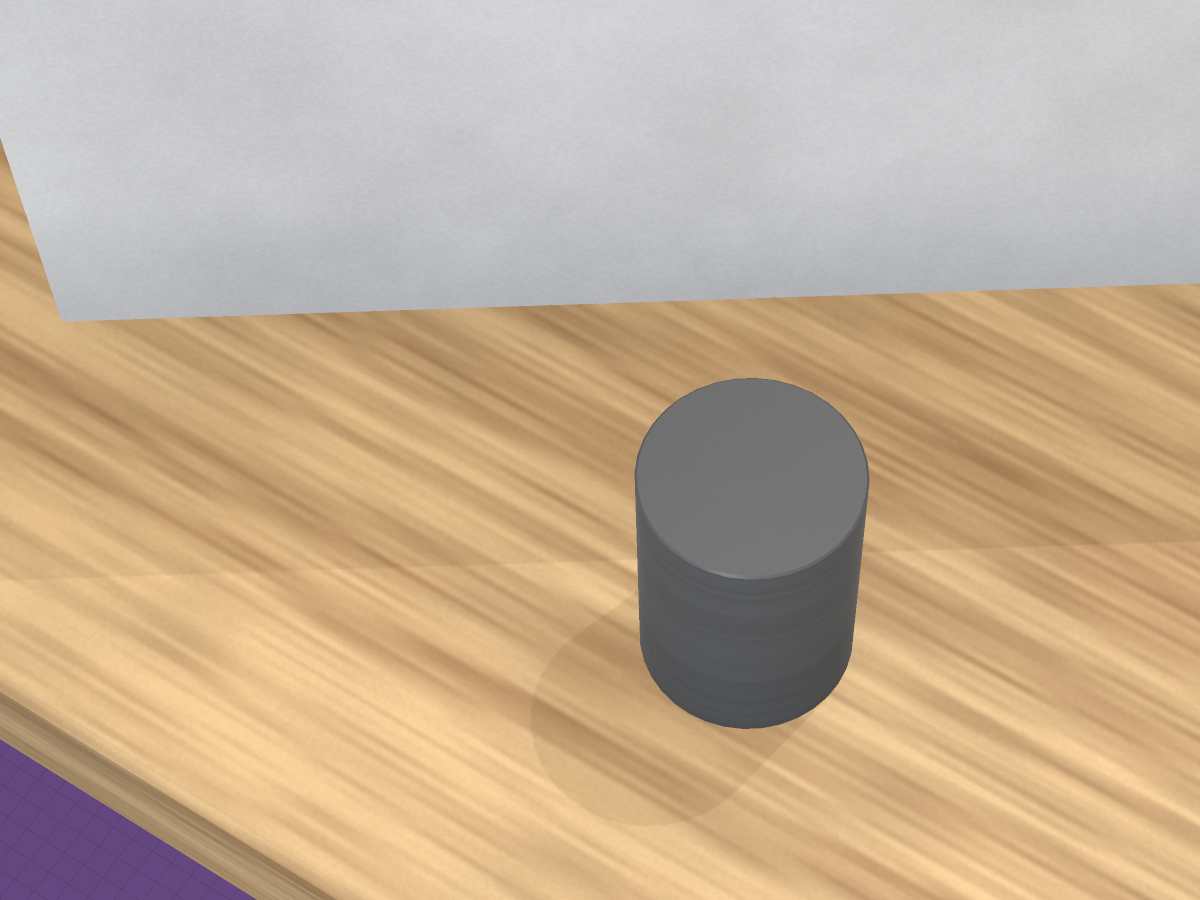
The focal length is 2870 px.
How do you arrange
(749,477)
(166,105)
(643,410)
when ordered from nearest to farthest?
(749,477) < (166,105) < (643,410)

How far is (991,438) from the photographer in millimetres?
497

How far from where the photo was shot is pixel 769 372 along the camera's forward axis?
50.6 centimetres

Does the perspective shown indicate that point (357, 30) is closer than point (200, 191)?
Yes

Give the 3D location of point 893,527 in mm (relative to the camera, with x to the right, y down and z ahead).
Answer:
(50, 13, 489)

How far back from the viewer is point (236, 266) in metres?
0.502

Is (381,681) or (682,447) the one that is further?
(381,681)

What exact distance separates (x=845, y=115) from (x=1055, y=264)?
5.9 cm

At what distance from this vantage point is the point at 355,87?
460 millimetres

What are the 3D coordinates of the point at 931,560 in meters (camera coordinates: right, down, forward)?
(0.056, 0.019, 0.485)

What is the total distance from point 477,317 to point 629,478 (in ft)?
0.142

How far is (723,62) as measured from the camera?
457mm

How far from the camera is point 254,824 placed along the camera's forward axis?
46.3 cm

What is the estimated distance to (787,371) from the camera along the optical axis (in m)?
0.506

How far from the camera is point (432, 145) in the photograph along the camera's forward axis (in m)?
0.474

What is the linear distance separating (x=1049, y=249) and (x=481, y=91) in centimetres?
10.9

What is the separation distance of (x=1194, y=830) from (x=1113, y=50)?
0.125m
